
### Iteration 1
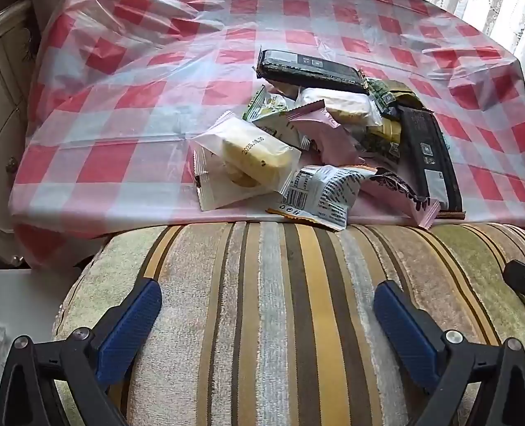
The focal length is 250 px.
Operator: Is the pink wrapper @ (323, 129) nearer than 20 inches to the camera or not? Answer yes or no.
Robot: Yes.

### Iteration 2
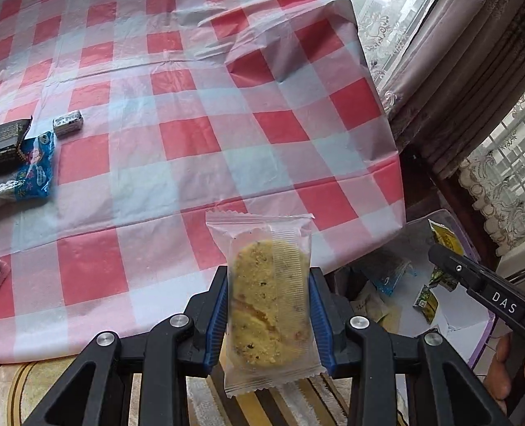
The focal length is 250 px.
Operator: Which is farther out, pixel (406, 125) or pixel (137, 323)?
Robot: Pixel (406, 125).
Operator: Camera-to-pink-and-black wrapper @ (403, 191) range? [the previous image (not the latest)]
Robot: 7.0 inches.
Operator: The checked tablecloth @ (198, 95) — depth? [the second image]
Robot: 11.2 inches.
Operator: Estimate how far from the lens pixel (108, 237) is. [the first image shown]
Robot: 6.9 inches.
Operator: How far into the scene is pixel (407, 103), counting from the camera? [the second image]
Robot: 35.3 inches.
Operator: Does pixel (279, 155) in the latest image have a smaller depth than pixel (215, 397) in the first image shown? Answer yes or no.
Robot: No.
